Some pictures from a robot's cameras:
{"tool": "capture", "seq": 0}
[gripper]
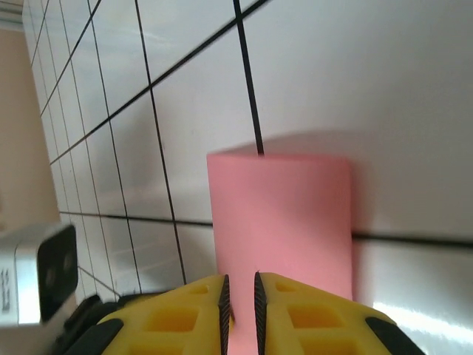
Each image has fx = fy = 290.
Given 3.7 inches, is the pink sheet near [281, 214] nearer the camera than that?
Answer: No.
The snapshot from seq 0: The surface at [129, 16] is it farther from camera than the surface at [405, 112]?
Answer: Yes.
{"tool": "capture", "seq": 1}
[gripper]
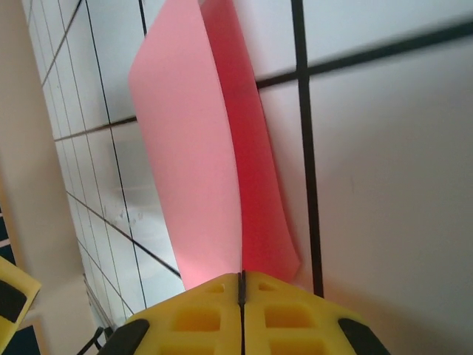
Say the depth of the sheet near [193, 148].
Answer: 5 inches.
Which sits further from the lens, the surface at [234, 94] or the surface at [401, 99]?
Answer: The surface at [234, 94].
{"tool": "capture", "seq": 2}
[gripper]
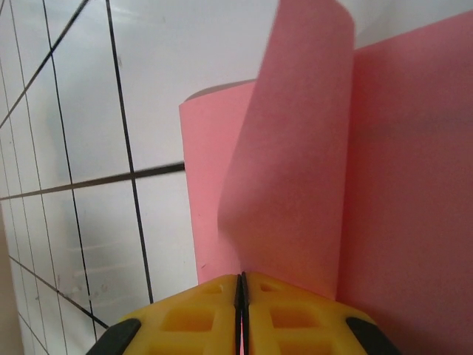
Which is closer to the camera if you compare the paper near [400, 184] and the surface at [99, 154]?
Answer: The paper near [400, 184].
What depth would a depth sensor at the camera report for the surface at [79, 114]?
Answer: 7 inches.
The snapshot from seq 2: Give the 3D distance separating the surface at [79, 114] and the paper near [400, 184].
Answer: 8 inches.
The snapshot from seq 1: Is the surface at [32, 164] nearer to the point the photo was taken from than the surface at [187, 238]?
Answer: No.
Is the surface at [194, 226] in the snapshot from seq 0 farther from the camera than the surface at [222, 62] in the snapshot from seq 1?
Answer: Yes.
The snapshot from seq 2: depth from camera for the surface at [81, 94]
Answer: 7 inches.
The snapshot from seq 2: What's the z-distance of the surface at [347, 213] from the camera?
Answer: 3 inches.
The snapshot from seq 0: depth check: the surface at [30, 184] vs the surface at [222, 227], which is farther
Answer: The surface at [30, 184].
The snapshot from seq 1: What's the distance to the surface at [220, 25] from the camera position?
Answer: 4 inches.
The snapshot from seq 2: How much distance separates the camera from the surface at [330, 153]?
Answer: 3 inches.
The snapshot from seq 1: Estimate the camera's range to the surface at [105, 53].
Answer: 8 inches.
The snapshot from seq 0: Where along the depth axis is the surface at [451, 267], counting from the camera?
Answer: 3 inches.
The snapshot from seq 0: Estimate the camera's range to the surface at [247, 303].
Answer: 6 inches.
